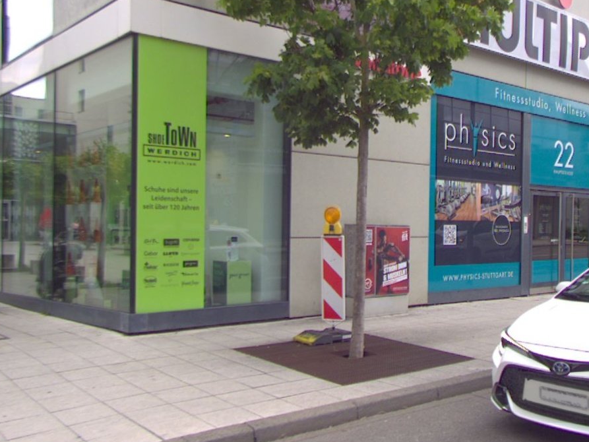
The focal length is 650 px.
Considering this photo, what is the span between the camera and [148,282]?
8426 mm

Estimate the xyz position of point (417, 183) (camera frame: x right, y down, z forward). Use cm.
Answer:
(214, -62, 1123)

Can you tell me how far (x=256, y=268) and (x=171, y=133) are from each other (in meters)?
2.43

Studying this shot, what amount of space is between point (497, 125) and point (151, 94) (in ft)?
23.4

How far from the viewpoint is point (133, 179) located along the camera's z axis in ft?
27.2

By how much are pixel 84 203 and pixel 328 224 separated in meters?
4.72

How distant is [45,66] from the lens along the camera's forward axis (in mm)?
10903

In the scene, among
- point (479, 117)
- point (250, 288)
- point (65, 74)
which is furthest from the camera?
point (479, 117)

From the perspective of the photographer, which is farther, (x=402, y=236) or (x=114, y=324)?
(x=402, y=236)

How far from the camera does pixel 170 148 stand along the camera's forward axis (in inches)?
336

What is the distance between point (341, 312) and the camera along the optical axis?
8157mm

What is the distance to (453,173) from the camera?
11.9m

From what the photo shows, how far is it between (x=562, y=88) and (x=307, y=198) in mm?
7338

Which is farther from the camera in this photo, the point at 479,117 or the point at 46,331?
the point at 479,117

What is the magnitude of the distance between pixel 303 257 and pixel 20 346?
13.1 feet

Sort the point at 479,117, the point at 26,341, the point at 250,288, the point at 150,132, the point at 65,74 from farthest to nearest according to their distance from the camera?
the point at 479,117 > the point at 65,74 > the point at 250,288 > the point at 150,132 > the point at 26,341

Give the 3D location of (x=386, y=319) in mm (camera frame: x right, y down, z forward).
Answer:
(1379, 1411, 9665)

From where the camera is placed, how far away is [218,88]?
9333mm

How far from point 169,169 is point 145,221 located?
72cm

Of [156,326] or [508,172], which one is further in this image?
[508,172]

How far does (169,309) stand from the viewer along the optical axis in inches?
336

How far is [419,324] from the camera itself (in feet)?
30.4

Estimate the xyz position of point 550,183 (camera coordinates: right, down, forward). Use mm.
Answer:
(5507, -775, 13688)
